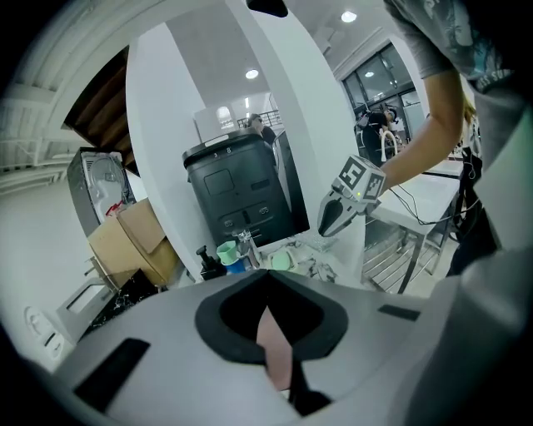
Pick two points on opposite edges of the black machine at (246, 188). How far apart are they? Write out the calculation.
True size ≈ 52.0 cm
Edge pixels: (200, 204), (278, 178)
Size in the image = √((278 − 200)² + (204 − 178)²) = 82 px
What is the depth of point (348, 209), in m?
0.252
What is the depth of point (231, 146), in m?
0.655
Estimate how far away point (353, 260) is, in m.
0.574
